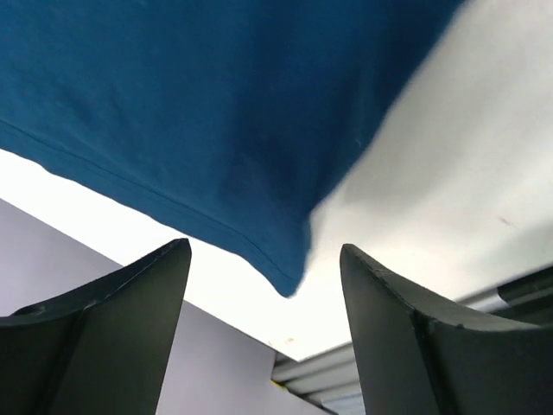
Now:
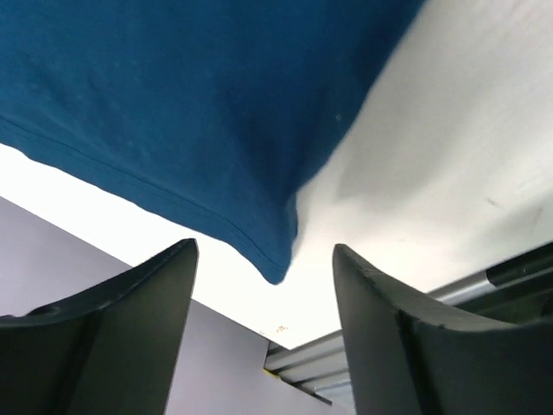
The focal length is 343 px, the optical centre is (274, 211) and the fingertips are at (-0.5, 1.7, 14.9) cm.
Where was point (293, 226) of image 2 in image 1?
[307, 241]
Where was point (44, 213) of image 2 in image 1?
[49, 218]
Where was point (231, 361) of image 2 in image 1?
[237, 372]
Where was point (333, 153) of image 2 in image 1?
[349, 172]
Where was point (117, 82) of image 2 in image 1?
[139, 102]
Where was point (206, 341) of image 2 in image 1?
[213, 351]
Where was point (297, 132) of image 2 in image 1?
[316, 153]
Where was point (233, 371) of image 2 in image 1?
[240, 381]
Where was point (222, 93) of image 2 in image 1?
[243, 117]
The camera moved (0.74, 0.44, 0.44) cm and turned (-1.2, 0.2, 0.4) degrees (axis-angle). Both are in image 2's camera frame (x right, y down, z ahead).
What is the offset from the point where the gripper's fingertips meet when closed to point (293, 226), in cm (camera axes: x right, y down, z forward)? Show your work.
Same point in image 1: (307, 241)
Lens distortion: small
With the camera's turn undone = (307, 241) rotated by (1.2, -0.2, -0.4) degrees = (306, 234)
Disparity in x = 306 - 293 = 13 px
Pixels from centre = 306 - 274 = 32 px
Depth = (focal length × move right - pixels from centre × move ahead) / disparity = (343 × 0.74 - 32 × 0.44) / 13 = (253.82 - 14.08) / 13 = 239.74 / 13 = 18.4 cm
Right of the camera = (x - centre x) × depth / focal length = (293 - 274) × 18.4 / 343 = 1.0 cm
Down from the camera = (y - centre y) × depth / focal length = (226 - 211) × 18.4 / 343 = 0.8 cm
From the fingertips = (right, down, depth) - fingertips = (1.0, 0.8, 18.4) - (-0.5, 1.7, 14.9) = (1.5, -0.9, 3.5) cm
Between the fingers? no
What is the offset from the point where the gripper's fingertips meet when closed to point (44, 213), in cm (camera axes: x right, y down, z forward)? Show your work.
Same point in image 1: (49, 218)
Lens distortion: small
With the camera's turn undone = (49, 218) rotated by (1.2, -0.2, -0.4) degrees = (47, 212)
Disparity in x = 47 - 44 = 3 px, too small to triangulate
Estimated depth ≈ 26.0 cm
Right of the camera ≈ -17.7 cm
Down from the camera ≈ 0.1 cm
From the fingertips = (right, down, depth) - fingertips = (-17.7, 0.1, 26.0) - (-0.5, 1.7, 14.9) = (-17.2, -1.6, 11.1) cm
Between the fingers? no
